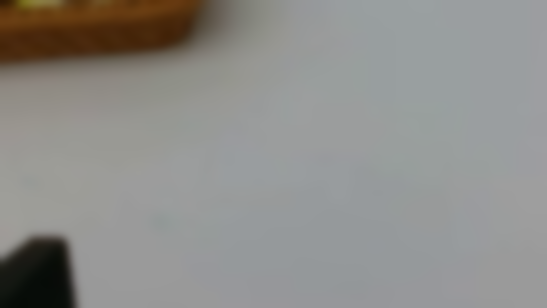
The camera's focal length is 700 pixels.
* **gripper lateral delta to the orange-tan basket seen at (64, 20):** left by 0.154 m
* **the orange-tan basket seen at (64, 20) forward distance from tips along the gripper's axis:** 0.382 m
